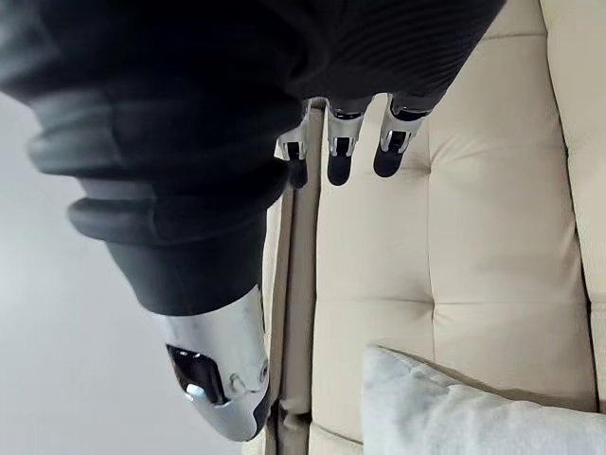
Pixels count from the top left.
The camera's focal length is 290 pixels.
Could you estimate how far point [176, 369] is from the camera?
[A] 0.07 m
[B] 0.04 m
Answer:
[A]
Could you estimate how far point [485, 210] is from the camera?
[A] 0.39 m
[B] 0.27 m
[C] 0.57 m
[D] 0.83 m
Answer:
[A]
Could you estimate how far point [31, 63] is from the camera? Roughly is fine.
Answer:
0.04 m
Could you estimate how far point [467, 24] is from the camera?
[A] 0.06 m
[B] 0.03 m
Answer:
[A]
Could you estimate how far point [229, 259] is from the camera?
[A] 0.06 m
[B] 0.04 m
Answer:
[A]
Could you estimate how far point [463, 158] is from the camera?
[A] 0.42 m
[B] 0.21 m
[C] 0.86 m
[D] 0.10 m
Answer:
[A]
So how far away from us is point [187, 81] in this picture?
[A] 0.03 m
[B] 0.02 m
[C] 0.04 m
Answer:
[C]
